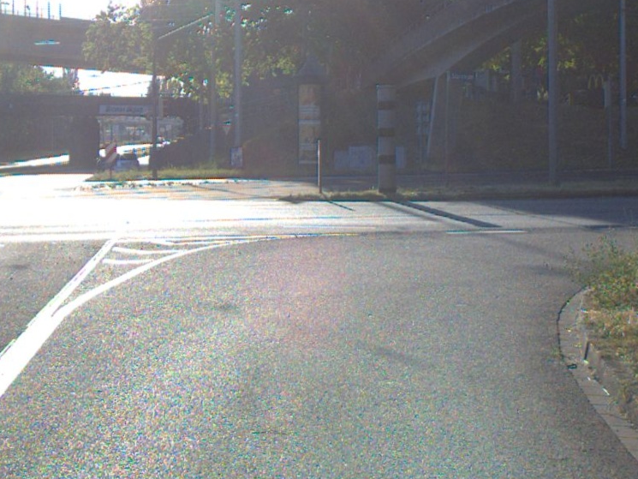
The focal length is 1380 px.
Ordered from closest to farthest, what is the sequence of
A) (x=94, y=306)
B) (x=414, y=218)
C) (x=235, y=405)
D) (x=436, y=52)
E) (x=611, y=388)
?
(x=235, y=405)
(x=611, y=388)
(x=94, y=306)
(x=414, y=218)
(x=436, y=52)

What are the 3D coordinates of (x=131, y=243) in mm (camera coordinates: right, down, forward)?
(-2622, 63, 19318)

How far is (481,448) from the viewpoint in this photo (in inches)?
279

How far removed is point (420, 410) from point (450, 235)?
13.3m

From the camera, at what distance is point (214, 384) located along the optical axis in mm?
8666

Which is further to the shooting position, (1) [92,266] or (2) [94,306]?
(1) [92,266]

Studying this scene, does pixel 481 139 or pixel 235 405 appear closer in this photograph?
pixel 235 405

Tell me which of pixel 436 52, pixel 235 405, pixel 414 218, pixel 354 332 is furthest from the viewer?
pixel 436 52

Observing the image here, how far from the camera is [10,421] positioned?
7.48 meters

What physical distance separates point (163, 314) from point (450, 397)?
13.4 feet

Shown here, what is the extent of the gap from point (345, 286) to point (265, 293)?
1105 millimetres

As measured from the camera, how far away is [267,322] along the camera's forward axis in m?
11.6

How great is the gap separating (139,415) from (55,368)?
1.63 metres

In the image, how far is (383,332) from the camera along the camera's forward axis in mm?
11042

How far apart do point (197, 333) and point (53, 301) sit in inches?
95.1

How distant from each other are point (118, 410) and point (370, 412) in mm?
1412

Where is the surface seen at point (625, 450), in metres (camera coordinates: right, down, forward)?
(1.54, 1.01, 7.15)

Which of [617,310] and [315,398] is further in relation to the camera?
[617,310]

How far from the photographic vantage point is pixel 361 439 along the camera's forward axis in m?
7.21

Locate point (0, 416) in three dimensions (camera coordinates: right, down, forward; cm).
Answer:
(-174, 92, 758)

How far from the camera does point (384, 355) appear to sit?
32.5 feet

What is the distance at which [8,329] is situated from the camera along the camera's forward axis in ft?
36.1

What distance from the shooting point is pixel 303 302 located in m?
12.8
